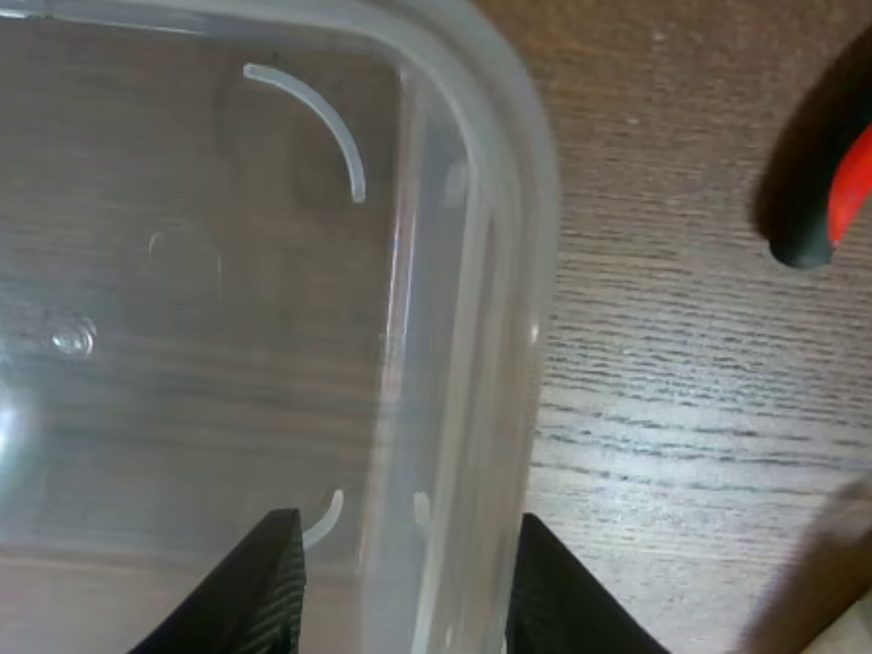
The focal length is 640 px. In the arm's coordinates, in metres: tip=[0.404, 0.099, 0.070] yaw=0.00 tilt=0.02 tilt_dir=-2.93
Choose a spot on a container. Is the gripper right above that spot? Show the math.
Container: at (167, 181)
Where the gripper would land: (401, 315)
Gap right in the picture ≈ -0.056 m
Gap up in the picture ≈ 0.034 m
Picture right, in the arm's axes = (cos(yaw), sin(yaw)) = (cos(0.00), sin(0.00)) = (1.000, 0.000)
Picture up, in the arm's axes = (-sin(yaw), cos(yaw)) = (0.000, 1.000)
Move = gap right × picture right + gap up × picture up = -0.056 × (1.000, 0.000) + 0.034 × (0.000, 1.000) = (-0.056, 0.034) m
Goal = tip + move = (0.404, 0.099) + (-0.056, 0.034) = (0.348, 0.133) m
Distance to move = √((-0.056)² + 0.034²) = 0.066 m
Lined up (within 0.02 m)? 0.066 ≥ 0.02, so no
